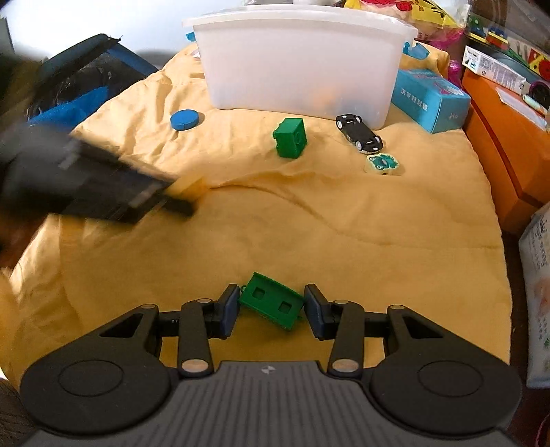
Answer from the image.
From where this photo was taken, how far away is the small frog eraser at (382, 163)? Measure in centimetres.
21.8cm
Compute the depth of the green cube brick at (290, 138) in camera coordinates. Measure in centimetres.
23.0cm
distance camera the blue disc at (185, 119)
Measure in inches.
11.6in
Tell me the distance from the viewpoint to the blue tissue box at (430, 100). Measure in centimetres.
25.9cm
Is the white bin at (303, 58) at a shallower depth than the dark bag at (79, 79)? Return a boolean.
True
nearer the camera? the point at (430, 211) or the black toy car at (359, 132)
The point at (430, 211)
